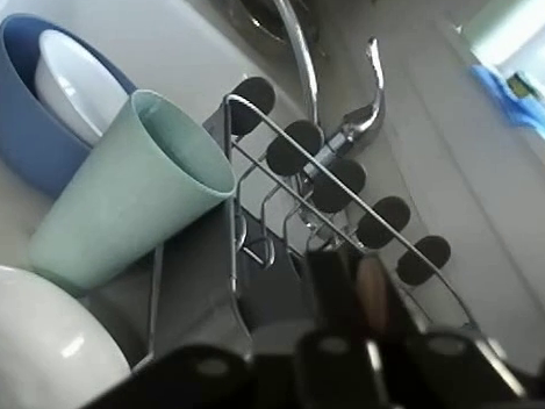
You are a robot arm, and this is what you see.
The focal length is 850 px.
What's the 3D distance the spot at pixel <329, 354> to the spot at pixel <184, 77> (centimetres)? Answer: about 110.8 cm
How much farther from the viewer is the spot at pixel <184, 77> than the spot at pixel <133, 105> (centimetres)? Answer: about 70.8 cm
From where the camera sits, does the spot at pixel <273, 176> lie nearer than the spot at pixel <171, 337>? (yes/no) Answer: no
depth of the spot at pixel <329, 354>
(Unit: centimetres) Answer: about 12.6 cm
Depth check: which is nearer the camera, the spot at pixel <231, 44> or the spot at pixel <19, 308>? Answer: the spot at pixel <19, 308>
